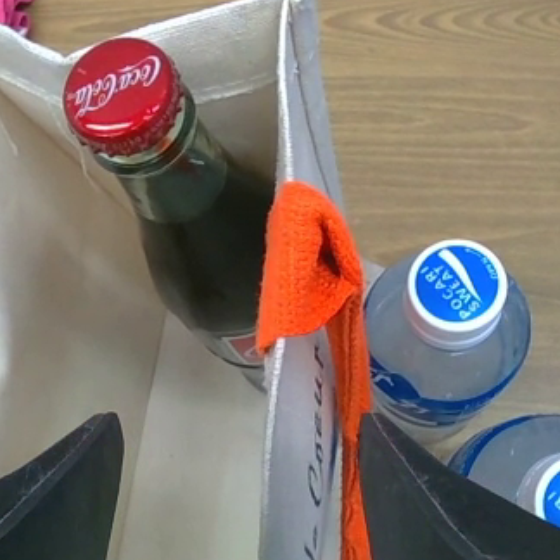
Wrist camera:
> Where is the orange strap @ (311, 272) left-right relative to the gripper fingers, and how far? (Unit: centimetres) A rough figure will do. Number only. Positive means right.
2
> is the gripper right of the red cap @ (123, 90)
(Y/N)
Y.
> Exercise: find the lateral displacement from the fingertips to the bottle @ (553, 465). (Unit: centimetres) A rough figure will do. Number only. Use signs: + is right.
9
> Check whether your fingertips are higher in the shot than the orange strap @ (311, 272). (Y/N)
N.
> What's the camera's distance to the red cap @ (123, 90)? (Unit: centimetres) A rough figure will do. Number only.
15
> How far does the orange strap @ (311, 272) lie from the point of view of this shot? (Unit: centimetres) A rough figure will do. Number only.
16
